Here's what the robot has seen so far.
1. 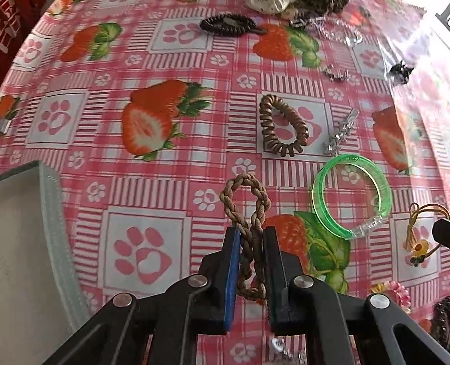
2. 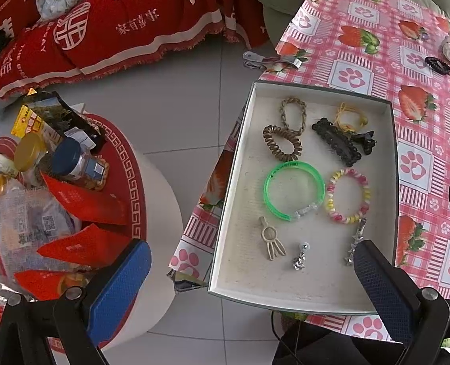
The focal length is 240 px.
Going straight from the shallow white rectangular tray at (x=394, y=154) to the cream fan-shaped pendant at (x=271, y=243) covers 20.0 centimeters.
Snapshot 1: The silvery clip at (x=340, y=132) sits 21.0 centimeters from the camera.
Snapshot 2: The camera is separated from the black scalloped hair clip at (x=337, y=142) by 30.3 centimeters.
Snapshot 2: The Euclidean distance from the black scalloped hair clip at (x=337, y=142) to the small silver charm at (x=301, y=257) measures 15.9 centimeters.
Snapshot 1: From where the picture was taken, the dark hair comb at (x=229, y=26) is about 24.9 centimeters away.
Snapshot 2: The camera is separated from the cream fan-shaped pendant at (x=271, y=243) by 28.5 centimeters.
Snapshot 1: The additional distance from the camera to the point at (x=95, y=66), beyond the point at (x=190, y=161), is 3.3 centimeters.
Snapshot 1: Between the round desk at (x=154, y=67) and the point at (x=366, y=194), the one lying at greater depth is the round desk at (x=154, y=67).
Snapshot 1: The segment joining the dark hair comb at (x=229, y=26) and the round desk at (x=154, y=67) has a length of 10.3 centimeters.
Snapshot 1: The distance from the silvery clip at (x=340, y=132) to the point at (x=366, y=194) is 6.3 centimeters.
